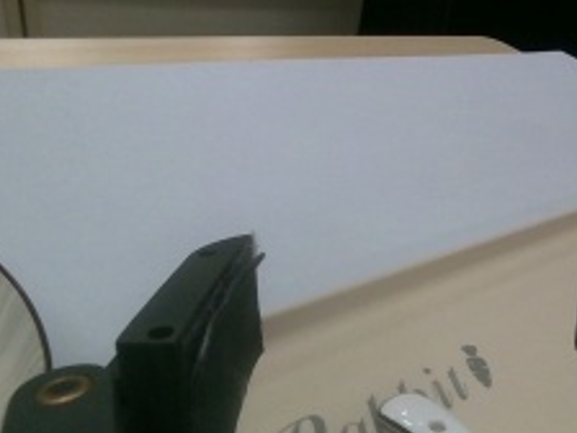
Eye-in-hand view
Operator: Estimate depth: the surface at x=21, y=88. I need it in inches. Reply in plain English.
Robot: The depth of the surface at x=21, y=88 is 12.7 in.
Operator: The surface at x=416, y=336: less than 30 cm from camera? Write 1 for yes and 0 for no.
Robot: 1
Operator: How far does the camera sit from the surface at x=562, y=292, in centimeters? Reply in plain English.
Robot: The surface at x=562, y=292 is at a depth of 24.4 cm.
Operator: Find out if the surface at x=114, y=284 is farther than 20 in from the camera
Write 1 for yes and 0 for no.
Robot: 0
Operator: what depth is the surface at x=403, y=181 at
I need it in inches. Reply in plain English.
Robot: The depth of the surface at x=403, y=181 is 12.1 in.
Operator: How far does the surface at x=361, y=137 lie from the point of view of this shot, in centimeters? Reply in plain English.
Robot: The depth of the surface at x=361, y=137 is 34.5 cm.
